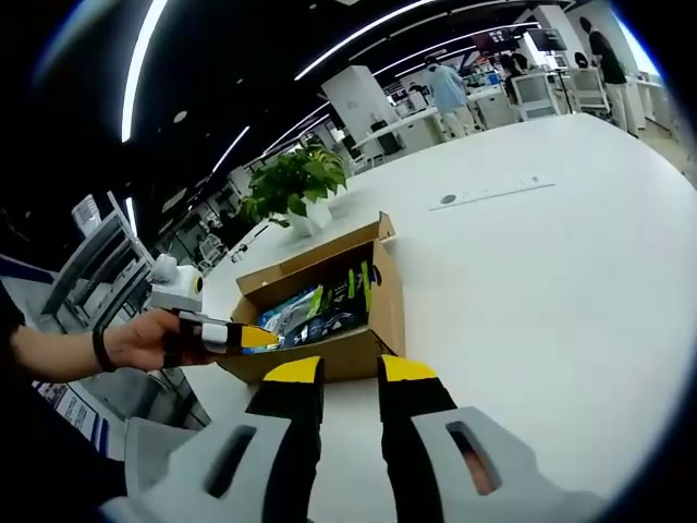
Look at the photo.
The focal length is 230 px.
What's the depth to the small socket strip? (in metres)
Answer: 0.395 m.
Give a pixel on a white table, and its distance along the optical axis in metres.
Answer: <523, 283>, 0.219 m
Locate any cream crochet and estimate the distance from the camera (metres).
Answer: I can't see the cream crochet here.
Give a pixel on any pouch, and its distance along the optical axis in metres.
Answer: <346, 299>, 0.268 m
Depth check: which is nearer the camera, the plant or the surface at <338, 453>?
Answer: The surface at <338, 453>.
Find the real distance, not the image one, between the surface at <215, 418> and the surface at <272, 329>. (in metres)
Answer: 0.230 m.
